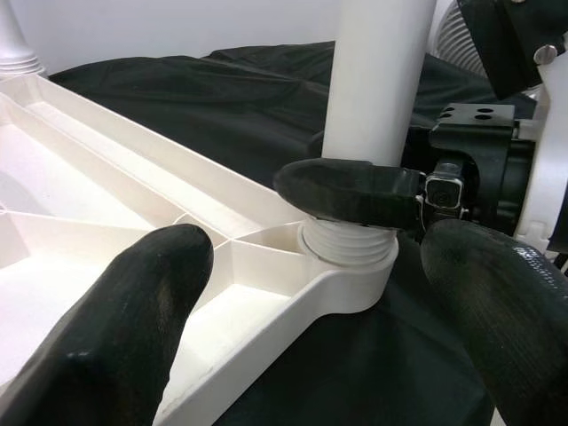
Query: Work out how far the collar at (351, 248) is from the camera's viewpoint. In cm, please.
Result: 17.9 centimetres
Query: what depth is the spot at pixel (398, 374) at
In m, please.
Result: 0.189 metres
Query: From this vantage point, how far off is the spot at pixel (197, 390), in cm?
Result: 12.0 centimetres
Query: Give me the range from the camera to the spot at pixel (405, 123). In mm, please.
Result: 160 millimetres
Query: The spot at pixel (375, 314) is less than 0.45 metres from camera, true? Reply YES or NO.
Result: YES
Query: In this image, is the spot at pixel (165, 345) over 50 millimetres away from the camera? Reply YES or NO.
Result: YES
